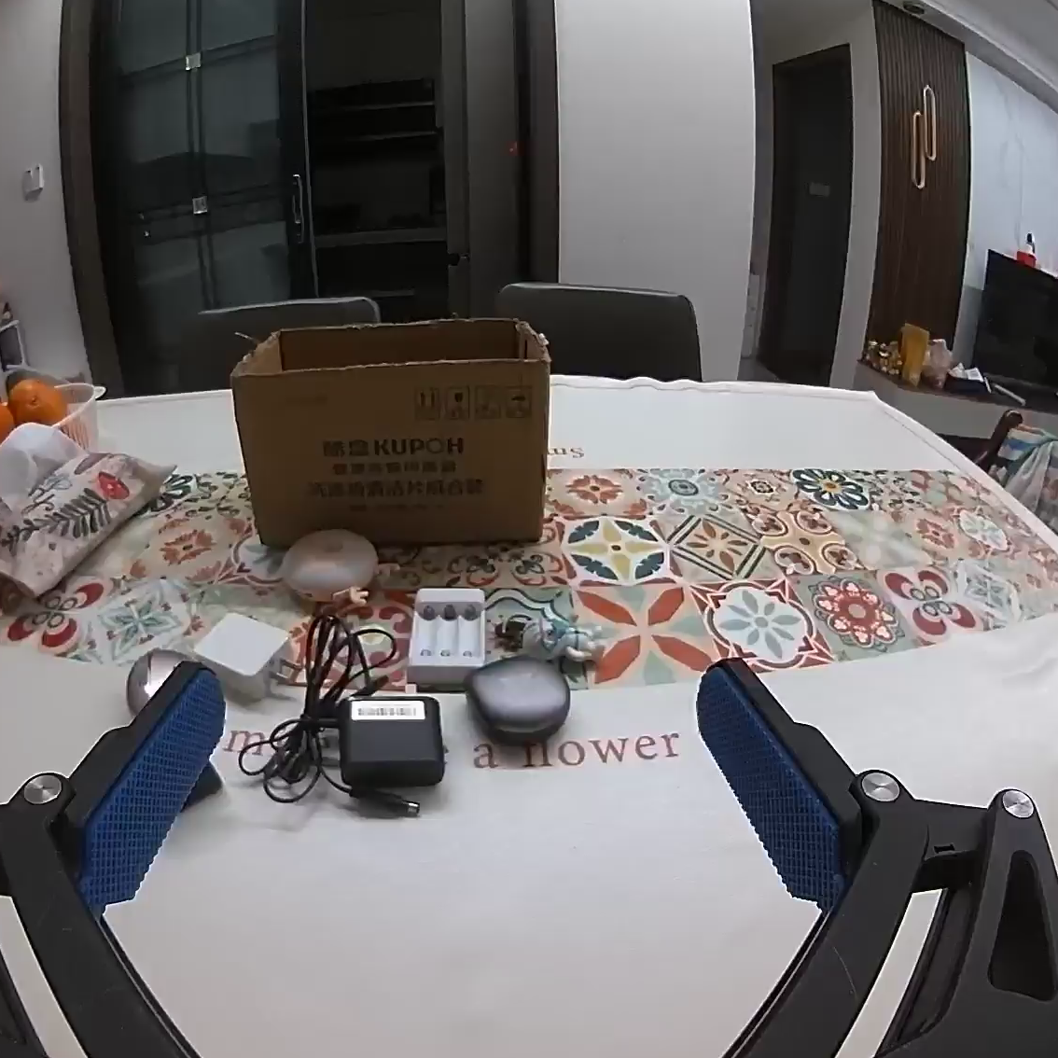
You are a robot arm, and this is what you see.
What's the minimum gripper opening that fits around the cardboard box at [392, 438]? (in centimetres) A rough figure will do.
23cm
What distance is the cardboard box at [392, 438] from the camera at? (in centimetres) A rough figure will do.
41cm
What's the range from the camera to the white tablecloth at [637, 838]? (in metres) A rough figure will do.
0.24m
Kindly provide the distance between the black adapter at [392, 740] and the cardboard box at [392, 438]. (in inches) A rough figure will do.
9in
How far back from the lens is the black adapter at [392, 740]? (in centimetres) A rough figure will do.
27cm
